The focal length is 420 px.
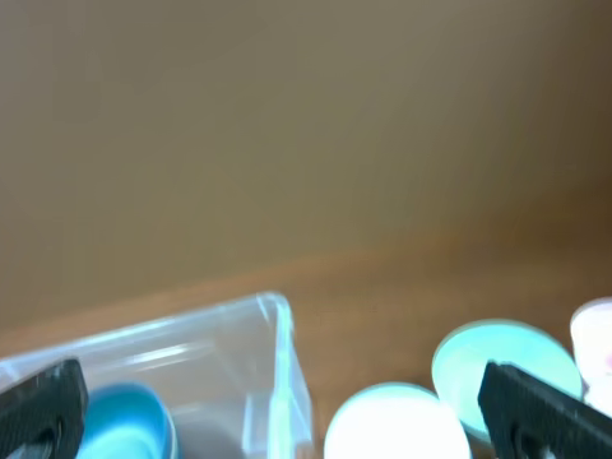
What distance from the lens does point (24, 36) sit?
50.7 centimetres

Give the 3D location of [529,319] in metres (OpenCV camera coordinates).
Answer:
(0.249, 0.100, 0.467)

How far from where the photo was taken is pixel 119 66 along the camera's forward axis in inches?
20.87

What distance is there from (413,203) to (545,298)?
23.4cm

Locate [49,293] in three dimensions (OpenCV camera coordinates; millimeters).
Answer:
(-472, 118, 741)

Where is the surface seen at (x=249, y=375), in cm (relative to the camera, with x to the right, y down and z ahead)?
(-6.5, 16.7, 47.1)

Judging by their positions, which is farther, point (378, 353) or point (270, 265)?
point (270, 265)

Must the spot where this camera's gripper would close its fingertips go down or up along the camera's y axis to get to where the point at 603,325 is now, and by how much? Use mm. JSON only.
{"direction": "down", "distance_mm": 50}

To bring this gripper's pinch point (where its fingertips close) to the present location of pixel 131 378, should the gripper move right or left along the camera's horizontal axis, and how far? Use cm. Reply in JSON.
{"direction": "left", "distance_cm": 19.8}

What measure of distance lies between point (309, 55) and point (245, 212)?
0.254m

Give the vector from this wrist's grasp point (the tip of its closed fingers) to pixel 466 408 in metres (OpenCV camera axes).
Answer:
(0.157, 0.138, 0.307)

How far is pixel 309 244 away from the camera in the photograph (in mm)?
690

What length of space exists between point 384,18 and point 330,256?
1.154 ft

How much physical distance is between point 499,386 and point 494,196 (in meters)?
0.620

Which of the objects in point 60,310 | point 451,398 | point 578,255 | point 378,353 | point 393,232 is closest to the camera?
point 451,398

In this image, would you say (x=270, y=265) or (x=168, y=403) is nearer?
(x=168, y=403)

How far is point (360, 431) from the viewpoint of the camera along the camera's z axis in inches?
14.95

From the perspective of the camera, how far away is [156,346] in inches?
17.57

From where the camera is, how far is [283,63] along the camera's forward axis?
0.534 m

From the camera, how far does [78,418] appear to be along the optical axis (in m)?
0.090

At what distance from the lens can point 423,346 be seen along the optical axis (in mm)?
480

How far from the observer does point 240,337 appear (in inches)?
17.30

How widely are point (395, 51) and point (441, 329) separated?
35.1 cm

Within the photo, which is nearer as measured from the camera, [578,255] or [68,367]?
[68,367]

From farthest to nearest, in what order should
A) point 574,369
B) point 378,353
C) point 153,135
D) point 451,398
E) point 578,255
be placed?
point 153,135 → point 578,255 → point 378,353 → point 451,398 → point 574,369

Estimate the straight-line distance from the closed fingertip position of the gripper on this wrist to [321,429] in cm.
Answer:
37.8

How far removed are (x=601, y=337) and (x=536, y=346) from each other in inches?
2.09
